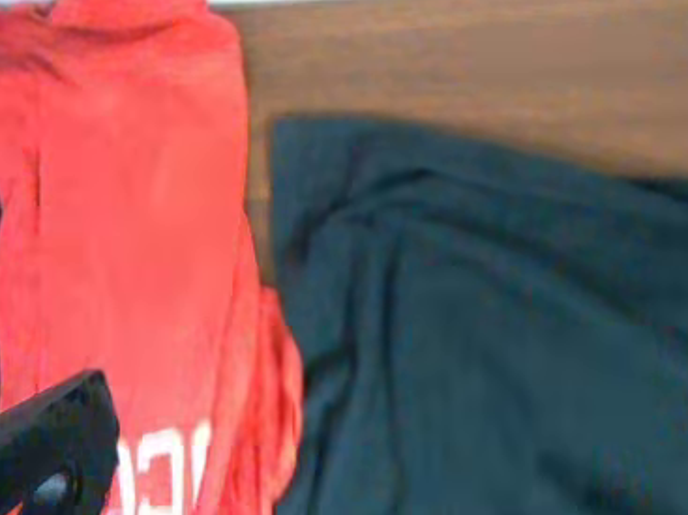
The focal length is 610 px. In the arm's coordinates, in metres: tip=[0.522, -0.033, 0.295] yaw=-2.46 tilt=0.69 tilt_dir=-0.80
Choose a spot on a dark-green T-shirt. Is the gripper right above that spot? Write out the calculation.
Dark-green T-shirt: at (619, 353)
Spot straight below the gripper: (447, 346)
Gap right in the picture ≈ 0.108 m
Gap up in the picture ≈ -0.003 m
Picture right, in the arm's axes = (cos(yaw), sin(yaw)) = (cos(-2.46), sin(-2.46)) = (-0.777, -0.630)
Picture up, in the arm's axes = (-sin(yaw), cos(yaw)) = (0.630, -0.777)
Move = gap right · picture right + gap up · picture up = 0.108 · (-0.777, -0.630) + (-0.003) · (0.630, -0.777) = (-0.086, -0.066) m
Target = tip + move = (0.522, -0.033) + (-0.086, -0.066) = (0.436, -0.099) m
Length of the move = √((-0.086)² + (-0.066)²) = 0.108 m
Lined up (within 0.02 m)? 0.108 ≥ 0.02, so no
